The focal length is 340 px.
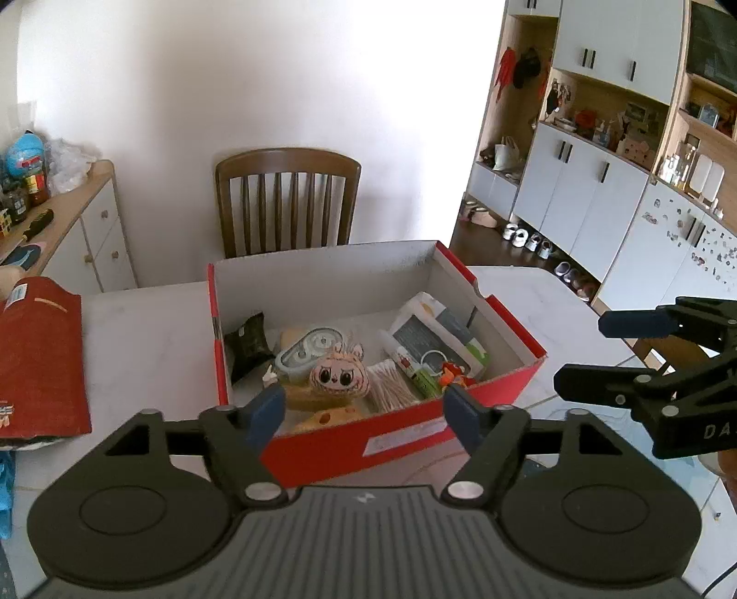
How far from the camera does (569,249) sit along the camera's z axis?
2098mm

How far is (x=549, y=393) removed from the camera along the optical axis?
1.284 ft

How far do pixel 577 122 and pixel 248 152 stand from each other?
247.1cm

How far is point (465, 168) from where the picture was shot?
1263 millimetres

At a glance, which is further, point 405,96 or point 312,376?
point 405,96

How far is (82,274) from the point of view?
595 millimetres

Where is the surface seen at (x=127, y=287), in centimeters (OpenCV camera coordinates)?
(-76.1, -6.5, 92.2)

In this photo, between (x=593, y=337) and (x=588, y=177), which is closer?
(x=593, y=337)

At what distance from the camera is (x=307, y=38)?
0.772 m

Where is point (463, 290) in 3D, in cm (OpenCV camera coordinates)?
(11.4, -1.9, 39.0)

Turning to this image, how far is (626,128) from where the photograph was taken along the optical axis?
1.629m

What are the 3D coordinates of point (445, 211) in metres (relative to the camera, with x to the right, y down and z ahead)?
(0.333, -0.398, 1.368)

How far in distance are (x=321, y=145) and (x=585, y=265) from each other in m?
1.915

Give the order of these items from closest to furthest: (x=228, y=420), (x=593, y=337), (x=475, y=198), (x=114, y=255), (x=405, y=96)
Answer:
(x=228, y=420) < (x=593, y=337) < (x=114, y=255) < (x=405, y=96) < (x=475, y=198)

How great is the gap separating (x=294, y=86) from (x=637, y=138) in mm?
2176

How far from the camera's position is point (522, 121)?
8.067 feet

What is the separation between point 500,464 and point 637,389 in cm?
9.4

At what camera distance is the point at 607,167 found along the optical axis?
5.420 feet

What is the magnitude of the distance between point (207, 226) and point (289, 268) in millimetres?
845

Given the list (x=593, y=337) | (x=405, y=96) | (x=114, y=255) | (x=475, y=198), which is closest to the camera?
(x=593, y=337)

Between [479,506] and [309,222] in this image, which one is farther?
[309,222]

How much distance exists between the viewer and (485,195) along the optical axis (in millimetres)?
2820

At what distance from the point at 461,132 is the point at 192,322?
1158 mm
